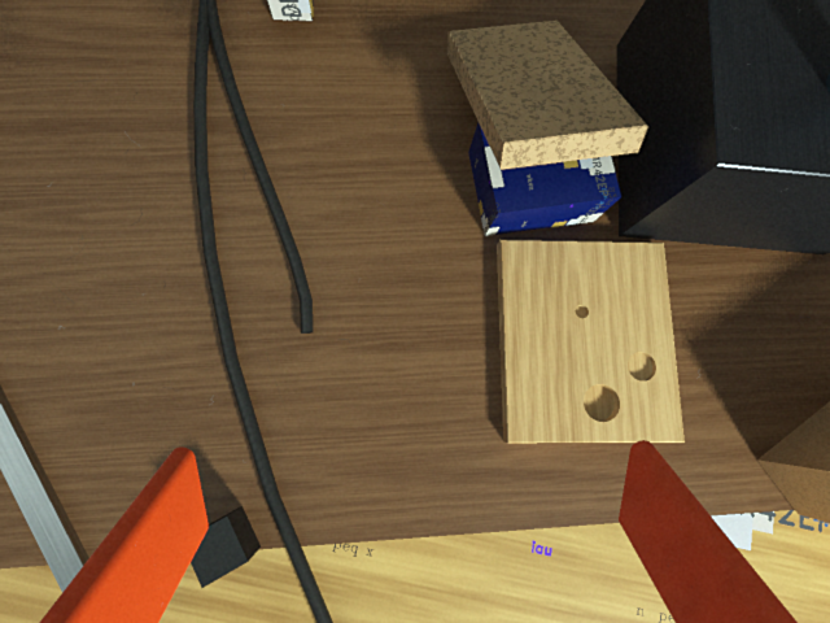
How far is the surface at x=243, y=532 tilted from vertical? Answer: 1 degree
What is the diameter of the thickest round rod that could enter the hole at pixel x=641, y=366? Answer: 1.4 centimeters
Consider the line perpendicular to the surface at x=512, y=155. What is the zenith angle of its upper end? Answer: 63 degrees
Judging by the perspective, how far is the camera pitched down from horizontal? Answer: 79 degrees
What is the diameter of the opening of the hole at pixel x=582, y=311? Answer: 0.7 centimeters
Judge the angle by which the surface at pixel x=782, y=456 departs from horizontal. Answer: 90 degrees
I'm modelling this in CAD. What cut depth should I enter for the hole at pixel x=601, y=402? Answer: 0.6 centimeters
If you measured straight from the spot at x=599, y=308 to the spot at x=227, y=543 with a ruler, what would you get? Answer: 19.8 centimeters
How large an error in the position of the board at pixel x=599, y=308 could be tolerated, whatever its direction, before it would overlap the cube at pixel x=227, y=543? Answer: 12.1 centimeters
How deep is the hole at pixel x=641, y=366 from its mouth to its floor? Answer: 0.3 centimeters
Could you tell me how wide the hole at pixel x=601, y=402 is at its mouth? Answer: 1.8 centimeters
